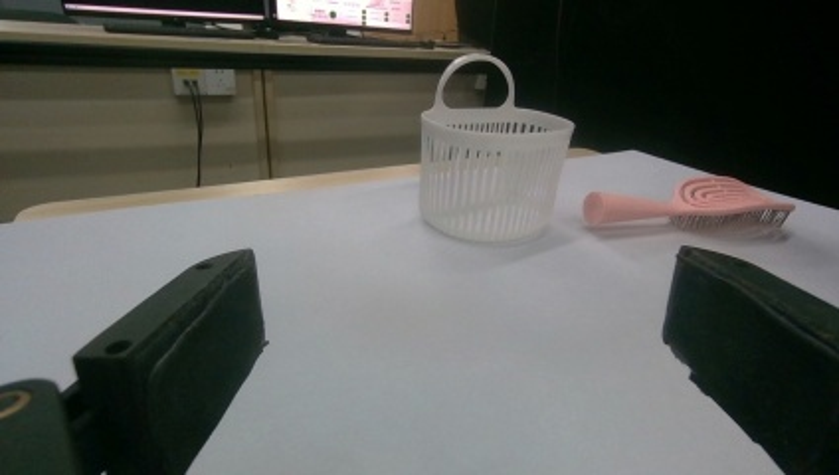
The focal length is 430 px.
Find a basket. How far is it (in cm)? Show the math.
Position in the image: (493, 173)
Endpoints: (421, 133), (561, 169)
Span in the image = sqrt((561 - 421)^2 + (169 - 133)^2) = 145 px
Physical span ≈ 11.9 cm
Depth = focal length * physical span / span in the image = 430 * 11.9 / 145 = 35.3 cm
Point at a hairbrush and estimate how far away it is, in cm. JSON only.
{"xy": [691, 204], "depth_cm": 41.5}
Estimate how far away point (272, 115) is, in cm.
143.8
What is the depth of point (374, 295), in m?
0.283
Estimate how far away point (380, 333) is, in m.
0.251
